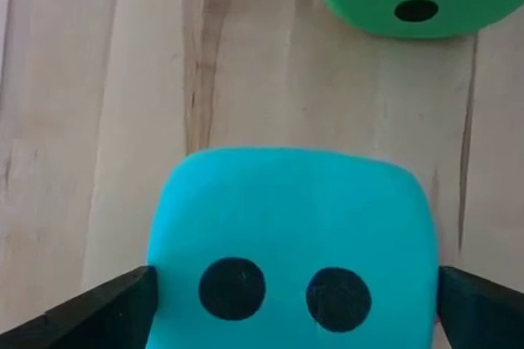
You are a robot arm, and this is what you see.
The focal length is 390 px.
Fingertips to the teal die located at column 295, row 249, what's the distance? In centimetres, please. 1.0 centimetres
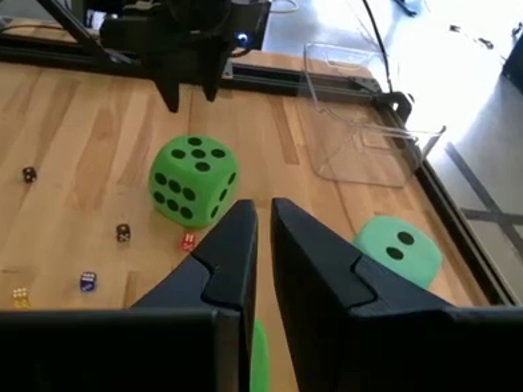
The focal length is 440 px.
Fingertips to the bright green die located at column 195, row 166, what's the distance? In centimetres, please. 37.2 centimetres
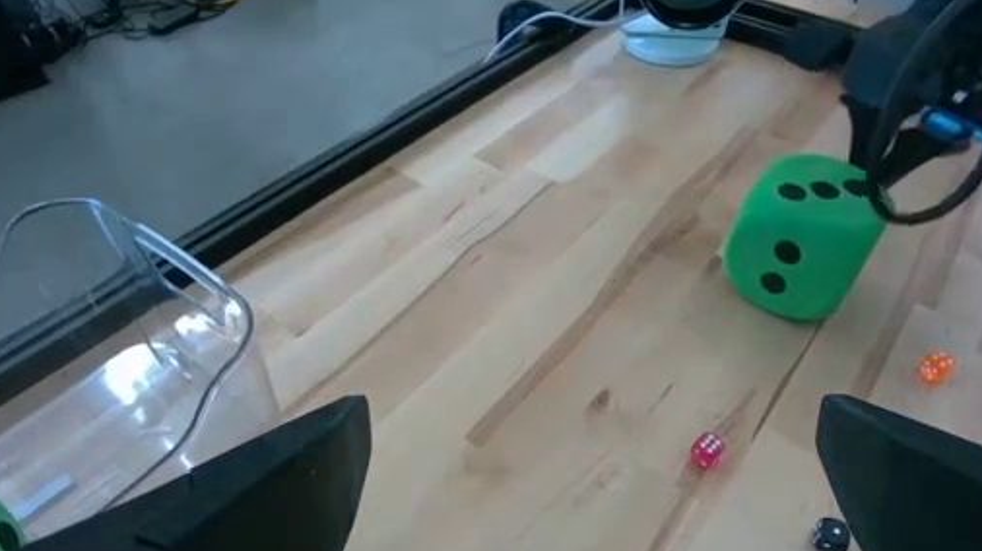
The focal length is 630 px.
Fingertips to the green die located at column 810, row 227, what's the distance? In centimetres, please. 29.9 centimetres
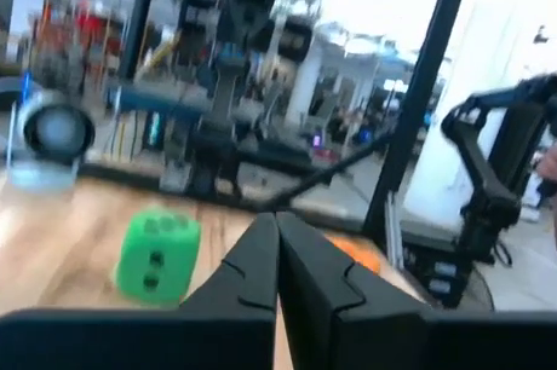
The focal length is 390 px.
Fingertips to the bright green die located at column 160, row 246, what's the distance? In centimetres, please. 32.1 centimetres
